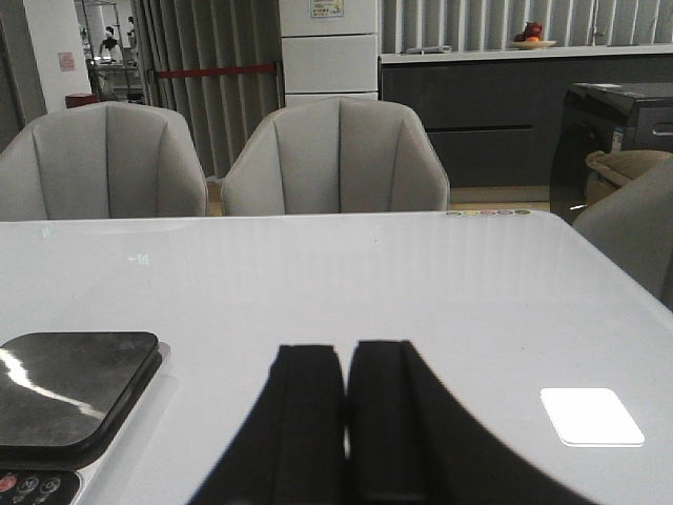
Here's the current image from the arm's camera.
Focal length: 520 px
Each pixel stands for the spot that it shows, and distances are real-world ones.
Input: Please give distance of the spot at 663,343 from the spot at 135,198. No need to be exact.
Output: about 103 cm
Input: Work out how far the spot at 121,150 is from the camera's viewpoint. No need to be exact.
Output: about 117 cm
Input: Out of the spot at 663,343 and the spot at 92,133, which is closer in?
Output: the spot at 663,343
